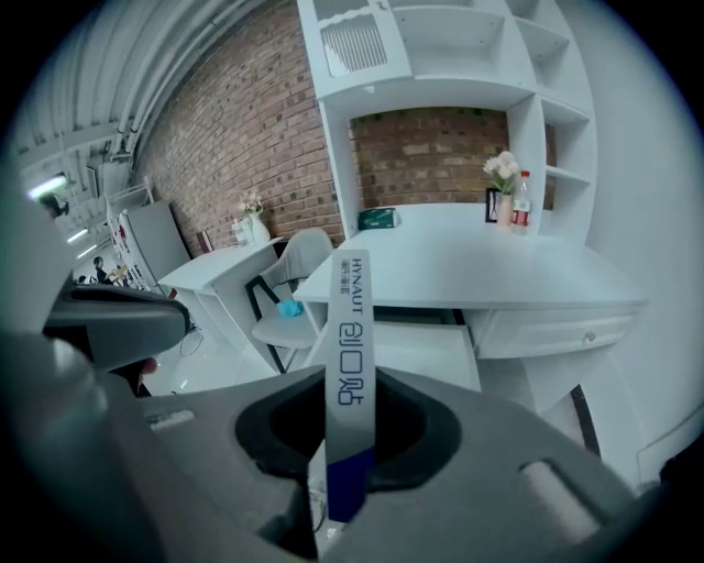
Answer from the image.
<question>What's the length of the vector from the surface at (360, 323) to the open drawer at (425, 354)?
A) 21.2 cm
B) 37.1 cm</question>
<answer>B</answer>
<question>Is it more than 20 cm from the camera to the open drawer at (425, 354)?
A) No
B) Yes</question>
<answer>B</answer>
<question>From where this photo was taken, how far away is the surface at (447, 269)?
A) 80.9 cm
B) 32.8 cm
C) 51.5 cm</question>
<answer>B</answer>
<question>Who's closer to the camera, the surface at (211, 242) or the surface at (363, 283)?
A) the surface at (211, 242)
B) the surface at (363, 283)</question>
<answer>B</answer>
